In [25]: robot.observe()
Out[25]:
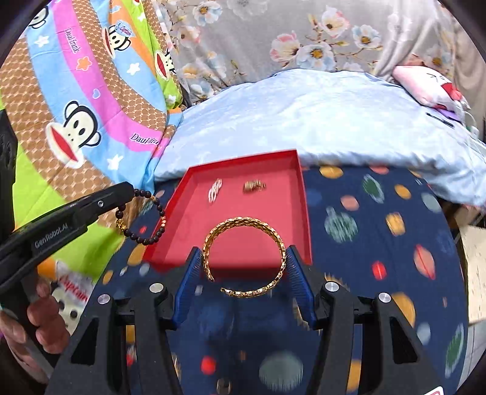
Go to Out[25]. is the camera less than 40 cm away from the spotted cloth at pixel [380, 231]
yes
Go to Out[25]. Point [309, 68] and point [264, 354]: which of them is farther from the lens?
point [309, 68]
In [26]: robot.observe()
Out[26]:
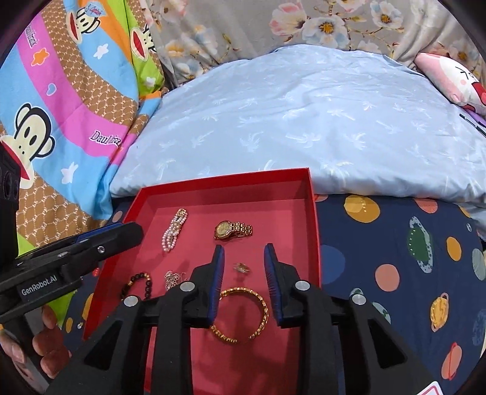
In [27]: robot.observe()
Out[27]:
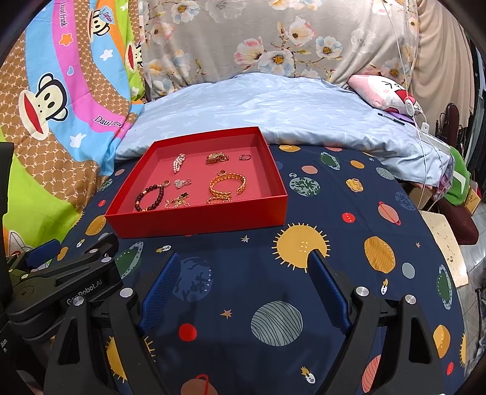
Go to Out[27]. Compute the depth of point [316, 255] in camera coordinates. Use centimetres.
approximately 9.6 cm
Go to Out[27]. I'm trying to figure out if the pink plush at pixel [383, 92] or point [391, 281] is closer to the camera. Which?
point [391, 281]
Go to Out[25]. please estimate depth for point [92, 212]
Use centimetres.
approximately 9.8 cm
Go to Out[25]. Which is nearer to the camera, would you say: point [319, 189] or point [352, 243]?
point [352, 243]
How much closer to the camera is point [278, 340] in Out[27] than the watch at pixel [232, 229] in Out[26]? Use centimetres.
7.6 cm
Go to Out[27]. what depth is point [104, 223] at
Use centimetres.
approximately 26.2 cm
